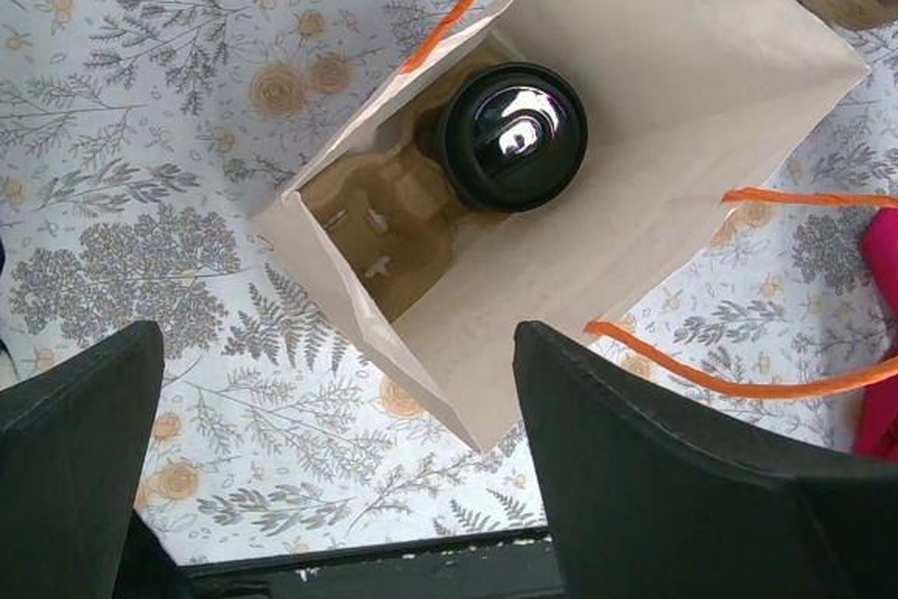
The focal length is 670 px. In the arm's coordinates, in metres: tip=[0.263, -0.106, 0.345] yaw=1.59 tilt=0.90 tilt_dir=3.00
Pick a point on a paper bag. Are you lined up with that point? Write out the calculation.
Paper bag: pixel (708, 72)
Where the gripper would land if lowered straight down: (256, 274)
Gap right in the picture ≈ 0.186 m
Gap up in the picture ≈ 0.096 m
Picture right, in the arm's axes = (cos(yaw), sin(yaw)) = (cos(1.59), sin(1.59)) = (-0.019, 1.000)
Picture up, in the arm's axes = (-sin(yaw), cos(yaw)) = (-1.000, -0.019)
Move = gap right * picture right + gap up * picture up = 0.186 * (-0.019, 1.000) + 0.096 * (-1.000, -0.019) = (-0.100, 0.184) m
Goal = tip + move = (0.263, -0.106) + (-0.100, 0.184) = (0.163, 0.078) m
Distance to move = sqrt((-0.100)^2 + 0.184^2) = 0.209 m
Lined up (within 0.02 m)? 0.209 >= 0.02, so no
